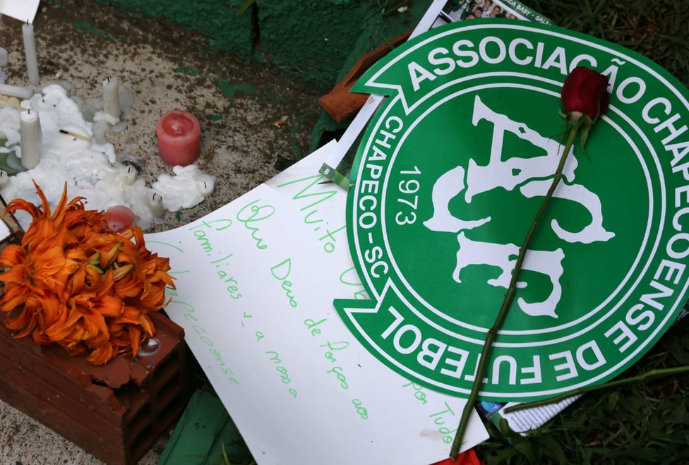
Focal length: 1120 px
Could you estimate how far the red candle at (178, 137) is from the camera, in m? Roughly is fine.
1.28 metres
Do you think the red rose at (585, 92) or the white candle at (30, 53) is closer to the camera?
the red rose
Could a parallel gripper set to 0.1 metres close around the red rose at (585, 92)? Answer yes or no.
yes
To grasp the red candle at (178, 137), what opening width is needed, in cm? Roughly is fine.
5 centimetres
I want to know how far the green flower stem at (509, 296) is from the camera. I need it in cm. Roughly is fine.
109 centimetres
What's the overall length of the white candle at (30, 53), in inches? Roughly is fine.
3 inches
